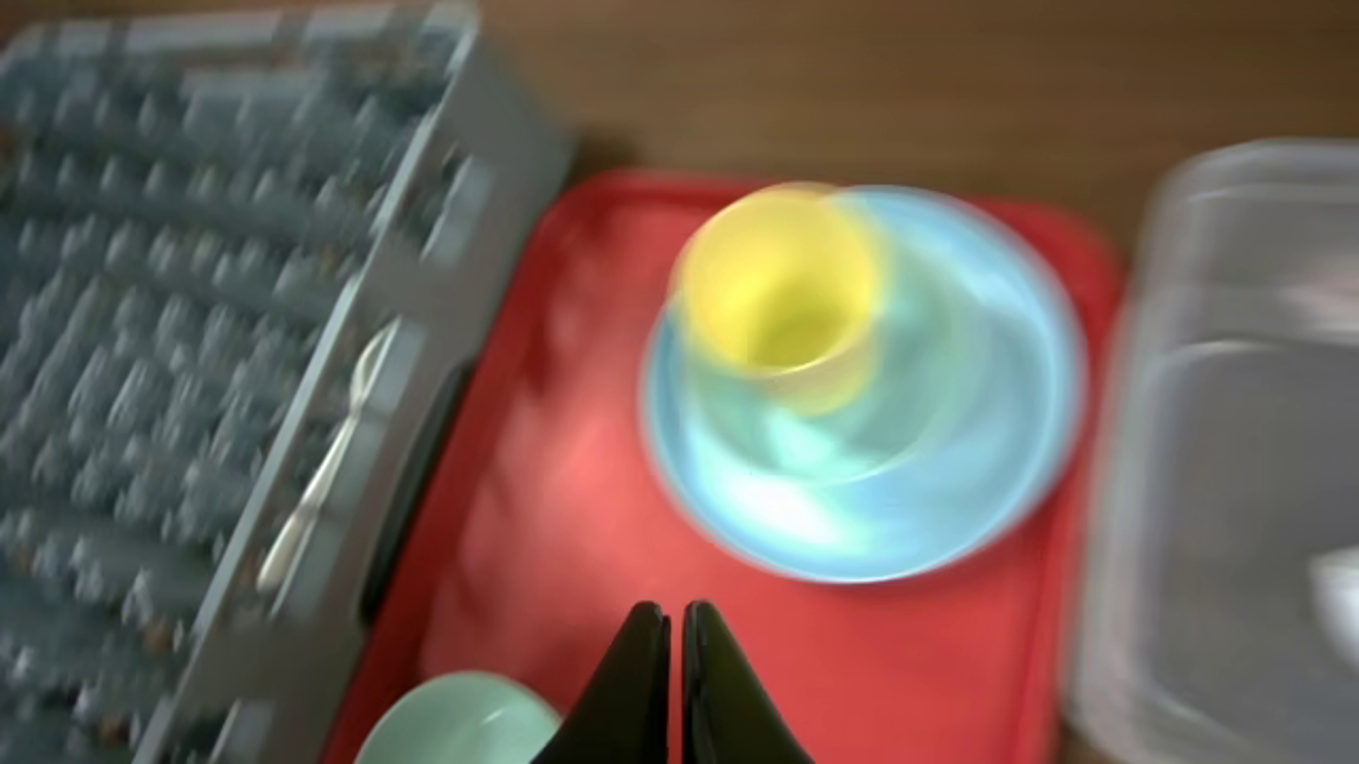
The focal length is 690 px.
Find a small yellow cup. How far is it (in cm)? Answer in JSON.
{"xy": [780, 279], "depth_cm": 26.3}
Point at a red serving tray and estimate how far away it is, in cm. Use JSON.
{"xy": [907, 665], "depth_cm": 27.6}
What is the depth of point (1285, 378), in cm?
26.6
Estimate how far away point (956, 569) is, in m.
0.281
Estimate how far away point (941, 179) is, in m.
0.347
